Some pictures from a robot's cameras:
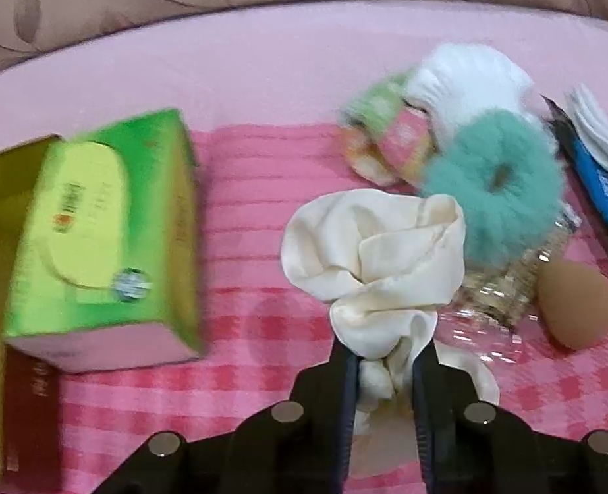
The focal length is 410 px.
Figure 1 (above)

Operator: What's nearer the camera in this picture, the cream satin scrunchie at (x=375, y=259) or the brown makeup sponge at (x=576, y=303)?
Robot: The cream satin scrunchie.
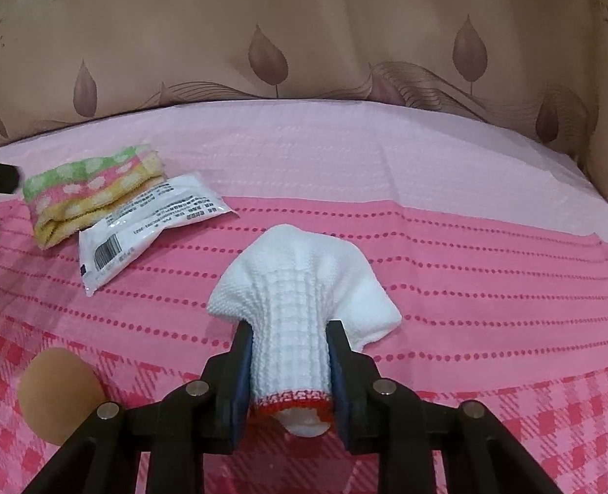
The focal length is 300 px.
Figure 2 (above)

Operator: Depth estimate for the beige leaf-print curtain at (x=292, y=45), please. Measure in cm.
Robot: Approx. 29.3 cm.
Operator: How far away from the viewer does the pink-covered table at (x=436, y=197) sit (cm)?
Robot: Approx. 22.0 cm.
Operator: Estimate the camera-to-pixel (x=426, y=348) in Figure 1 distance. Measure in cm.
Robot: Approx. 9.9 cm.
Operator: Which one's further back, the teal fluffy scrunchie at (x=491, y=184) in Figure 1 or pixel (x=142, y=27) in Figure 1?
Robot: Pixel (x=142, y=27) in Figure 1.
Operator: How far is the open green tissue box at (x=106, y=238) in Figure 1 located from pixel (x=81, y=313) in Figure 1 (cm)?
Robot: Approx. 3.7 cm.
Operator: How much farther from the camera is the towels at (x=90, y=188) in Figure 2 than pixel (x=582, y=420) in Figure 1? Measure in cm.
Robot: 2.6 cm.
